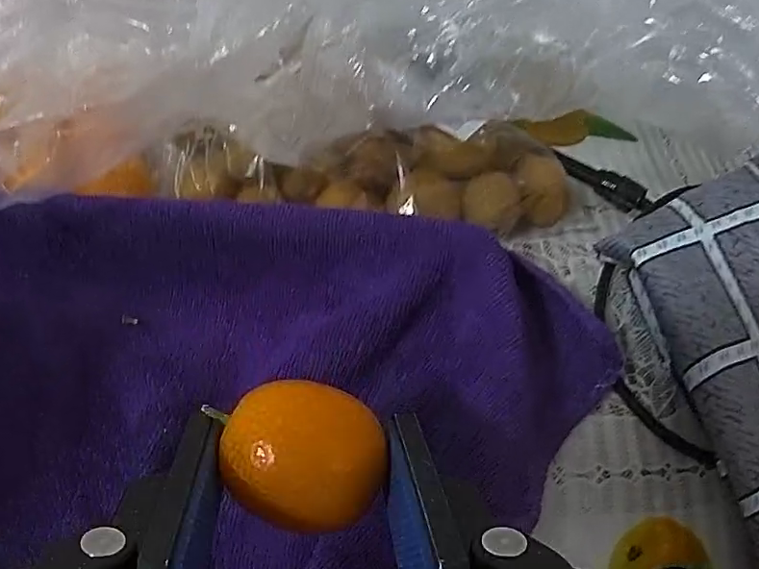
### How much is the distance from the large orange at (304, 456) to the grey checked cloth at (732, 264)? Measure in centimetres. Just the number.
15.2

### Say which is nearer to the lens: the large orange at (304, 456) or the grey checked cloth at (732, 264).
large orange

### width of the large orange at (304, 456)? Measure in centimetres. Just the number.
3.1

